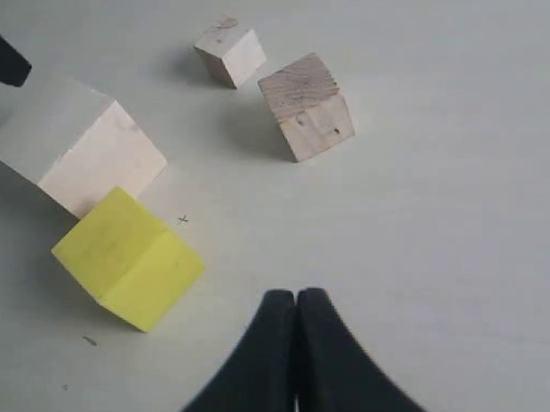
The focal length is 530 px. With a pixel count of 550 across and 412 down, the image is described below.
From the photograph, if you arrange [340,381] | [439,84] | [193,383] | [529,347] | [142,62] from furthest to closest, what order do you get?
[142,62] > [439,84] > [193,383] > [529,347] > [340,381]

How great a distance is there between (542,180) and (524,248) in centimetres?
5.0

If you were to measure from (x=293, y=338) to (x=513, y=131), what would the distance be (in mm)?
318

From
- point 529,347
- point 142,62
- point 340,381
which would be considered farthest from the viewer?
point 142,62

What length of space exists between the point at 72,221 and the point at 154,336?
0.14m

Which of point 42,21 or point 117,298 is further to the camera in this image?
point 42,21

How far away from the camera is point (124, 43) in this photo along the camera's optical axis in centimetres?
55.7

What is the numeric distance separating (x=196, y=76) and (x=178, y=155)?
9.1cm

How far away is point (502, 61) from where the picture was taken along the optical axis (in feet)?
1.30

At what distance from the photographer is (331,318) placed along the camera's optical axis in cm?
10.1

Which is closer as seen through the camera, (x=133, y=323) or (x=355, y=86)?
(x=133, y=323)

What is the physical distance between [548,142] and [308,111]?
0.16m

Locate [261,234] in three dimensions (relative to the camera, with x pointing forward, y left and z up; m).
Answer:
(0.385, 0.009, -0.021)

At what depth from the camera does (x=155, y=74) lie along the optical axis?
51.7cm

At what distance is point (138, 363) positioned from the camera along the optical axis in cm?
36.6

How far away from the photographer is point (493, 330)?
11.96 inches

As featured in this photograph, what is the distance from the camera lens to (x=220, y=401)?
7.7 cm

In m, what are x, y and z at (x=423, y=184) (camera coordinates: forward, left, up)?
(0.364, -0.102, 0.015)

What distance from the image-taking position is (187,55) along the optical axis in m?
0.52

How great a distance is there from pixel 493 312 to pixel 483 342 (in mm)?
18

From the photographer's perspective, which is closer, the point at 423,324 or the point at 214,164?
the point at 423,324

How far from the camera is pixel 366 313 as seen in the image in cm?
33.2

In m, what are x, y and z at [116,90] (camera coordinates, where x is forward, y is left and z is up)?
(0.522, 0.154, 0.113)
